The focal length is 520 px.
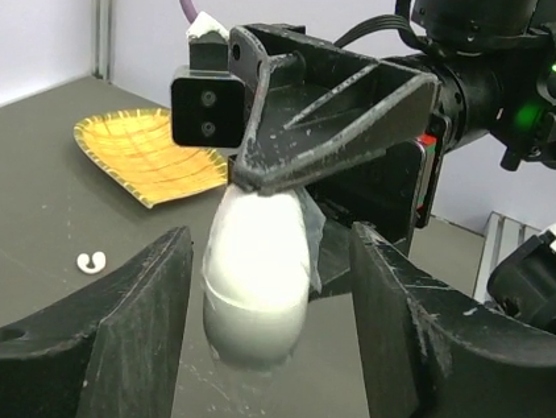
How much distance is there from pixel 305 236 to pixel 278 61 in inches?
3.68

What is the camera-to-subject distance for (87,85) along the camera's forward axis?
867 millimetres

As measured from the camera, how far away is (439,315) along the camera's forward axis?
0.085m

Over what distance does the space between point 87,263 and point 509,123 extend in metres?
0.417

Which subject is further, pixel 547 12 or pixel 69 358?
pixel 547 12

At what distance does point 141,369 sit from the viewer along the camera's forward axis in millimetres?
98

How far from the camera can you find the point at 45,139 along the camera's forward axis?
705 mm

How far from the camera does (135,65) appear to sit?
0.926 metres

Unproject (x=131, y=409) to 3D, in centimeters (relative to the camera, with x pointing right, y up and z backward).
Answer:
(-2.6, -3.5, -9.1)

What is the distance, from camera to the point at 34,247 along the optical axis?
0.536 meters

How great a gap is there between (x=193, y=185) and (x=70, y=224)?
15.3cm

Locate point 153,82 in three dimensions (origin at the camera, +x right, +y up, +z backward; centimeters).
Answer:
(-22.9, 23.2, -92.6)

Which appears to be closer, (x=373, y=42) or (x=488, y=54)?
(x=488, y=54)

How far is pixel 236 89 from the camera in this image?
0.271 m

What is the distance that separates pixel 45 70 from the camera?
33.09 inches

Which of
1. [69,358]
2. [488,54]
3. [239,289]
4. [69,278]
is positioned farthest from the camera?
[69,278]

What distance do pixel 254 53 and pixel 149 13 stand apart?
2.430ft

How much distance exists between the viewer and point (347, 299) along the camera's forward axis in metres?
0.568

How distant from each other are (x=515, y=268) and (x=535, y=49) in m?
0.238

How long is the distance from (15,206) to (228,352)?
0.544 m

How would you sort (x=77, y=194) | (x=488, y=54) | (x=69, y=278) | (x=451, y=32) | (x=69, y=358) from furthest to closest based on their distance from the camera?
1. (x=77, y=194)
2. (x=69, y=278)
3. (x=488, y=54)
4. (x=451, y=32)
5. (x=69, y=358)

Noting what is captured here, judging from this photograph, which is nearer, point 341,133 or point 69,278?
point 341,133

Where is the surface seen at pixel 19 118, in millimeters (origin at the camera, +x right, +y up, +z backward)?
(-382, 134, -738)
